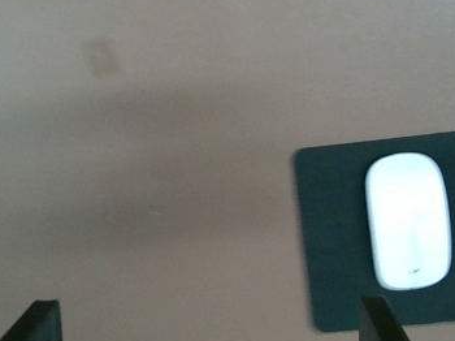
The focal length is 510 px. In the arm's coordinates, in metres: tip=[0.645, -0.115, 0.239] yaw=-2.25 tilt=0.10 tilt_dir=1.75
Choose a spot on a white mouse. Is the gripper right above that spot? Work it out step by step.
White mouse: pixel (410, 221)
Where the gripper would land: (252, 142)
Error right in the image ≈ 0.127 m
Error up in the image ≈ -0.065 m
Image right, in the arm's axes = (cos(yaw), sin(yaw)) = (cos(-2.25), sin(-2.25)) = (-0.628, -0.778)
Image up, in the arm's axes = (-sin(yaw), cos(yaw)) = (0.778, -0.628)
Move = error right × image right + error up × image up = 0.127 × (-0.628, -0.778) + (-0.065) × (0.778, -0.628) = (-0.130, -0.058) m
New position = tip + move = (0.645, -0.115) + (-0.130, -0.058) = (0.515, -0.173) m
Length of the move = √((-0.130)² + (-0.058)²) = 0.142 m
Lined up (within 0.02 m)? 0.142 ≥ 0.02, so no
